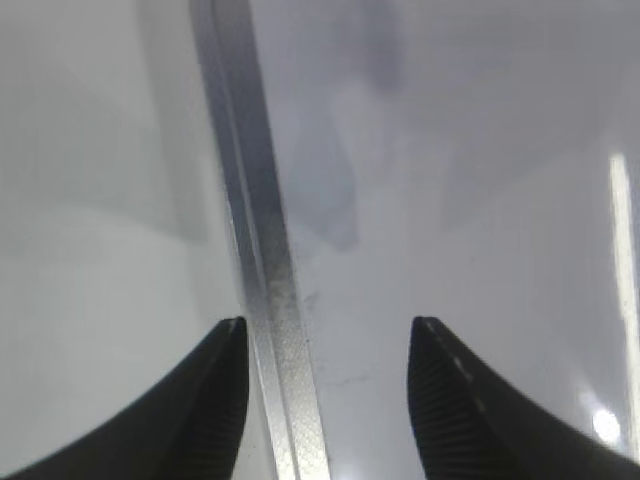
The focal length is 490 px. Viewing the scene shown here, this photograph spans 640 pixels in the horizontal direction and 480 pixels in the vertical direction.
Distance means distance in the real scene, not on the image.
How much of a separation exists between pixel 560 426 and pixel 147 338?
12.9 centimetres

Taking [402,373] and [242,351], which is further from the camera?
[402,373]

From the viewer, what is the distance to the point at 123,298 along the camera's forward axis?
16.1 cm

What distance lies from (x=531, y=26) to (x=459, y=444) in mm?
151

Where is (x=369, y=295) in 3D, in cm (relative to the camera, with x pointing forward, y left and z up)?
(17.9, -1.8, -2.6)

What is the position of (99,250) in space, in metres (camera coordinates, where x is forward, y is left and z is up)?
(0.158, 0.070, -0.009)

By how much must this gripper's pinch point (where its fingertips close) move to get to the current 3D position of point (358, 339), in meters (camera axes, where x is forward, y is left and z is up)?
(0.060, -0.012, -0.011)

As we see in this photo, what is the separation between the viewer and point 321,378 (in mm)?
179

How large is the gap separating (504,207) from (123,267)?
0.14 metres

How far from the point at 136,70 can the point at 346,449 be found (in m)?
0.15

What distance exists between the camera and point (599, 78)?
7.36 inches

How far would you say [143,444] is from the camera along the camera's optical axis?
69mm

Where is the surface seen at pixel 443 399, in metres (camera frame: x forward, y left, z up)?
(0.093, -0.023, -0.033)

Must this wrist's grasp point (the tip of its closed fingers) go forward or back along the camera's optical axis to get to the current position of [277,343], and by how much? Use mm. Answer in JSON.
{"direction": "forward", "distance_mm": 54}

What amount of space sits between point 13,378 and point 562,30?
0.22 metres

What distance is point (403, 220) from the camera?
17.8cm

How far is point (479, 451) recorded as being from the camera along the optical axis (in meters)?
0.07

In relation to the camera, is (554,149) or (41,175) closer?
(41,175)

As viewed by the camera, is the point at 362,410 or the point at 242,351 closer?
the point at 242,351

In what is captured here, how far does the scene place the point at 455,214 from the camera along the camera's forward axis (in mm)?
182

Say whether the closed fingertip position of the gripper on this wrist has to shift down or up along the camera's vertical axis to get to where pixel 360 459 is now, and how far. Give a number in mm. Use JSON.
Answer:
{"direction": "down", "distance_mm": 55}

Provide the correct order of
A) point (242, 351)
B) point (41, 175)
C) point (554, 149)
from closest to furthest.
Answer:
point (242, 351) → point (41, 175) → point (554, 149)

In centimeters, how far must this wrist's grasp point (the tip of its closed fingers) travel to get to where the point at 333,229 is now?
6.1

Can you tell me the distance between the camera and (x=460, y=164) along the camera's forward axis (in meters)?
0.18

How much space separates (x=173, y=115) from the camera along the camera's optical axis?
15.9cm

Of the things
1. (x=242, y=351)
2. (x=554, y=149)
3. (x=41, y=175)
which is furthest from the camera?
(x=554, y=149)

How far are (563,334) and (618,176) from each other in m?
0.07
